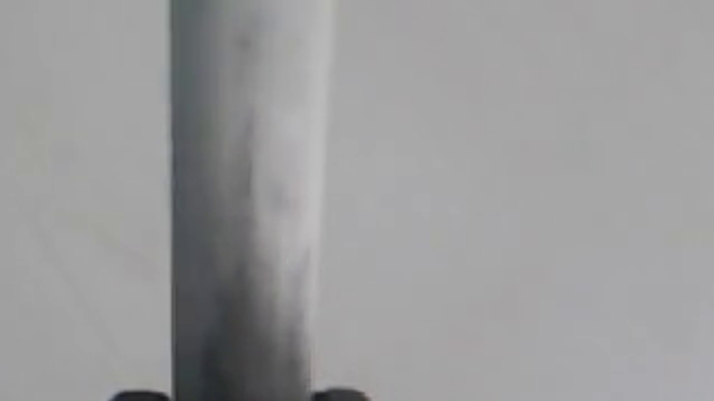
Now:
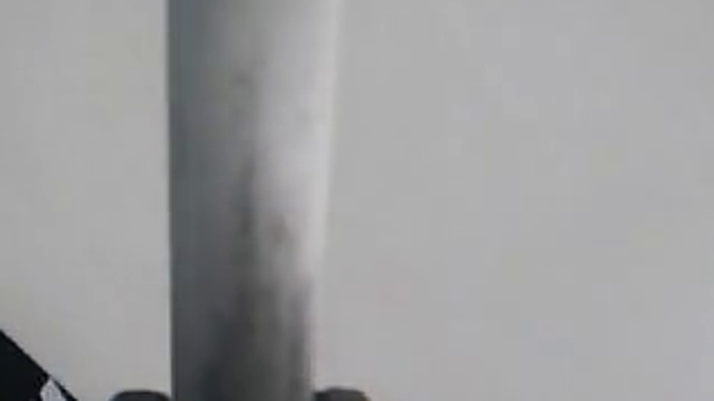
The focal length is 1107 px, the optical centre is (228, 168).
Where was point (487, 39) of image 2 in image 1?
[351, 176]
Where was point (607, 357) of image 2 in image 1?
out of view
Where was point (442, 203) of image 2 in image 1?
[328, 310]
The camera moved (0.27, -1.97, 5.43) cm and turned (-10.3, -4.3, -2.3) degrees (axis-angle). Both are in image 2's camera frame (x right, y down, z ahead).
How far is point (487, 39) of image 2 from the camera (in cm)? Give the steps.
In image 1: (351, 176)
Lens distortion: small
With the camera's turn undone = (351, 176) rotated by (10.3, 4.3, 2.3) degrees = (442, -19)
Disparity in y = -19 − 39 = -58 px
Pixels from centre = -19 − 168 = -187 px
Depth = (focal length × move down − pixels from centre × move ahead) / disparity = (1107 × (-1.97) − (-187) × 5.43) / (-58) = (-2180.79 − (-1015.41)) / (-58) = -1165.38 / (-58) = 20.1 cm
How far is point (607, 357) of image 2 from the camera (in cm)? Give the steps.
In image 1: out of view, so can't triangulate
Estimated depth ≈ 22.5 cm
